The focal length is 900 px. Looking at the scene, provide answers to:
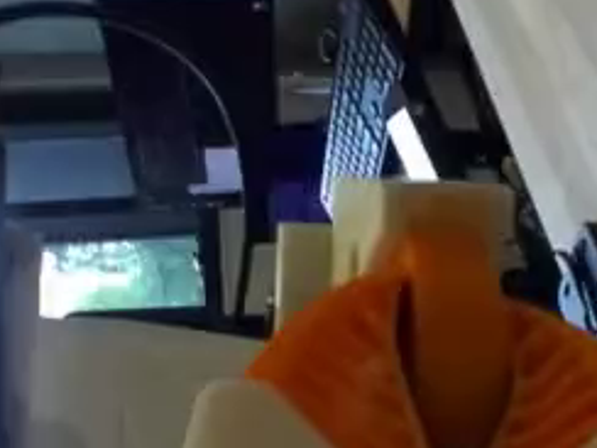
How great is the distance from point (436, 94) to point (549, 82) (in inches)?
11.08

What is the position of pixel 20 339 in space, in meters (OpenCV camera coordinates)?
(-0.094, 0.040, 0.324)

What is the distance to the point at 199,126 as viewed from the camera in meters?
1.68

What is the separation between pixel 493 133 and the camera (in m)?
0.77

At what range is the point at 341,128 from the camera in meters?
1.03

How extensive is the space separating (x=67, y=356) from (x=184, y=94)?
4.452ft

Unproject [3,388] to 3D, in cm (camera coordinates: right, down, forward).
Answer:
(-10.0, 5.7, 32.4)

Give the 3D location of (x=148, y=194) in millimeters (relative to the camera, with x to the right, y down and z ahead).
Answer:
(-282, -55, 1787)

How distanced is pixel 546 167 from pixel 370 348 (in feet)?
1.45

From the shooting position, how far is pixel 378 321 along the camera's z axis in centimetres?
17.2

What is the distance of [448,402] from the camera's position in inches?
6.57

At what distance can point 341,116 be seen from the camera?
3.351 ft

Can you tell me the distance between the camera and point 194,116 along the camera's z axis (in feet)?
5.48

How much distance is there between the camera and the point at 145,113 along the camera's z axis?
5.510 ft

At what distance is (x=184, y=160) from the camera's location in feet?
5.65
